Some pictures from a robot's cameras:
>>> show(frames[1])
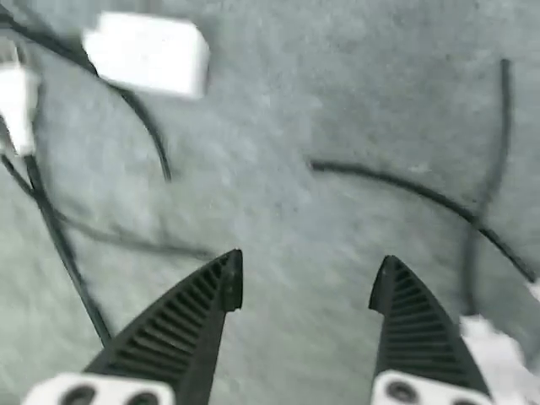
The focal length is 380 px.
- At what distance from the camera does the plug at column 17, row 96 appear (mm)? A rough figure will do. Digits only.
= 197
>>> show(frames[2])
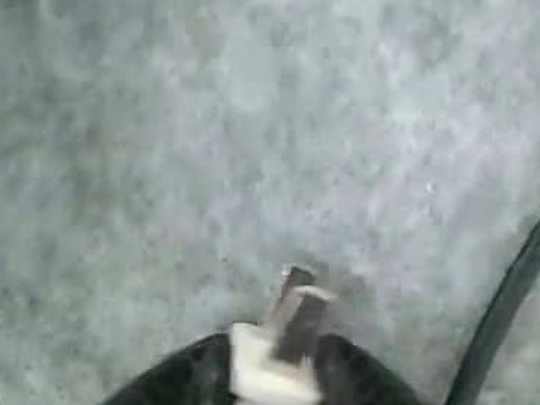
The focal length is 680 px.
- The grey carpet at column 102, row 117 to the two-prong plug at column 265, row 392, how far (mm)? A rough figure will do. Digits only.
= 56
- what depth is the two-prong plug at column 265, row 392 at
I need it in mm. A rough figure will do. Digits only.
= 111
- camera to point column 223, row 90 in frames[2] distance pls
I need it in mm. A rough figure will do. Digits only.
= 122
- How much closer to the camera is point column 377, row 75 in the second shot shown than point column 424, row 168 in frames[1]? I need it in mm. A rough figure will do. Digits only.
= 75
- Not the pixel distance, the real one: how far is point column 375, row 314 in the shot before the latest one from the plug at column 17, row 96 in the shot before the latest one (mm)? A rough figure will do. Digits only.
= 218
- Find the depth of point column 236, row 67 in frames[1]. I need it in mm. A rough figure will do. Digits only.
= 203
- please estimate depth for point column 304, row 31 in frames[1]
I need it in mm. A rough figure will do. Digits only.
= 200
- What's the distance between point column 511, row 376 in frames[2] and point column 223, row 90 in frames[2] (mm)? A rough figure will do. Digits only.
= 79
